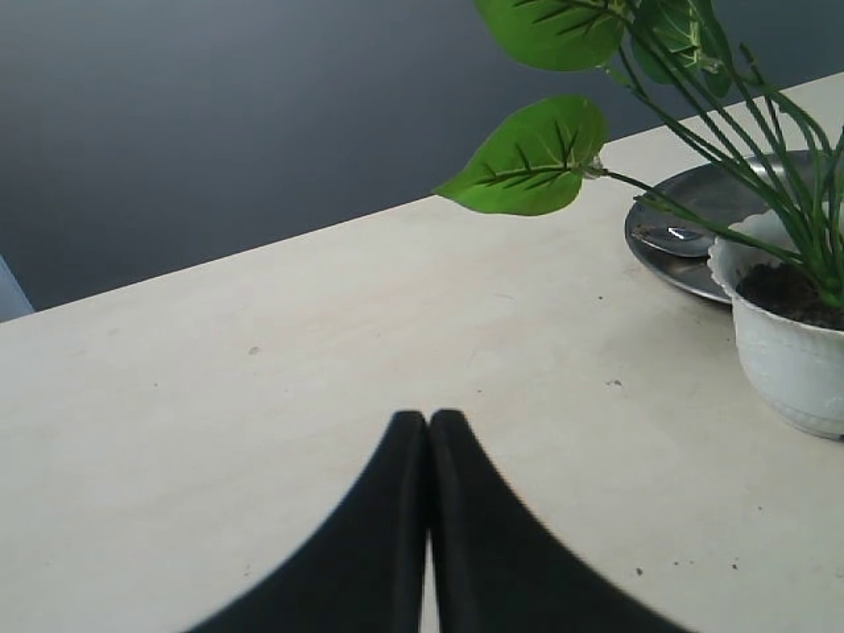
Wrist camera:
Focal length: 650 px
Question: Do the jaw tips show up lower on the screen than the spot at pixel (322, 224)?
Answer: yes

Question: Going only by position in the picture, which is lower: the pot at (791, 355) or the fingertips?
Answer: the fingertips

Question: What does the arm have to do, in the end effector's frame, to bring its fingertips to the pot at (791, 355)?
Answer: right 186 mm / down 76 mm / forward 196 mm

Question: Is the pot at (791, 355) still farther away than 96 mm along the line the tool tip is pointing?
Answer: yes

